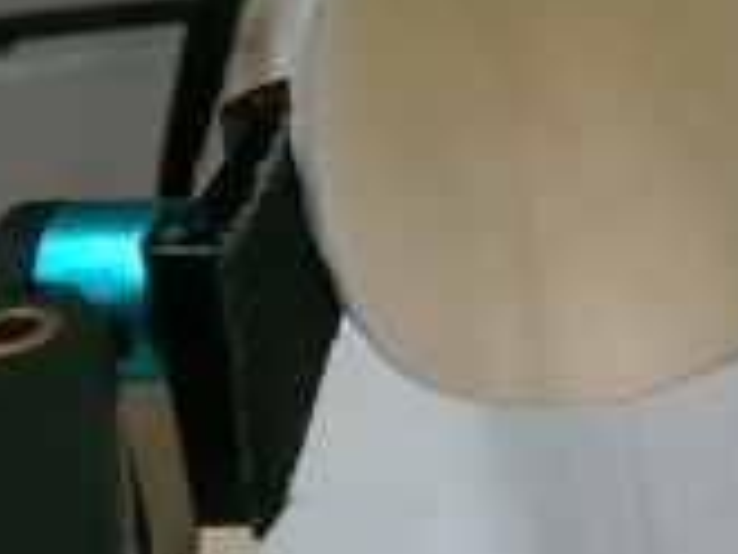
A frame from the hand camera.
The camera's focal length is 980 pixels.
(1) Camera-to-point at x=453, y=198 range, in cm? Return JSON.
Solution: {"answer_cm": 10.9}
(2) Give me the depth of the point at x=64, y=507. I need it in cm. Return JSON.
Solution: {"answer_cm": 5.9}
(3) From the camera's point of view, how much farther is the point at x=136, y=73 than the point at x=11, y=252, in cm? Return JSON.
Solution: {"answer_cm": 144.6}
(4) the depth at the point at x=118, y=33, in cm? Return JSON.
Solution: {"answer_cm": 161.9}
